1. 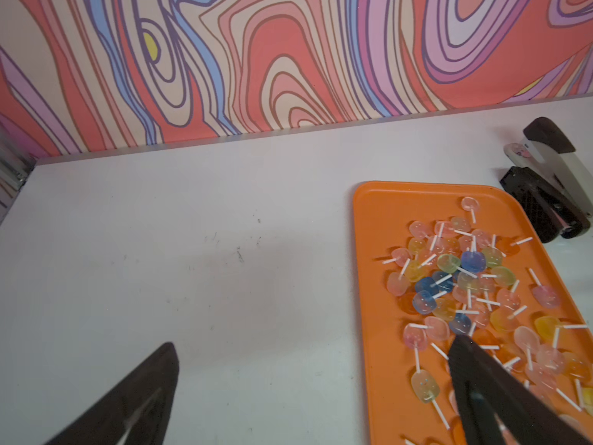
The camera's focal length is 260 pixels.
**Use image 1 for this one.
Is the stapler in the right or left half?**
Right.

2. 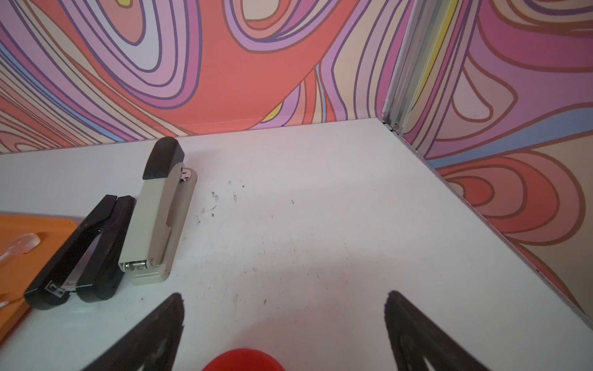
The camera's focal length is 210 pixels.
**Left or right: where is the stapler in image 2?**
Left.

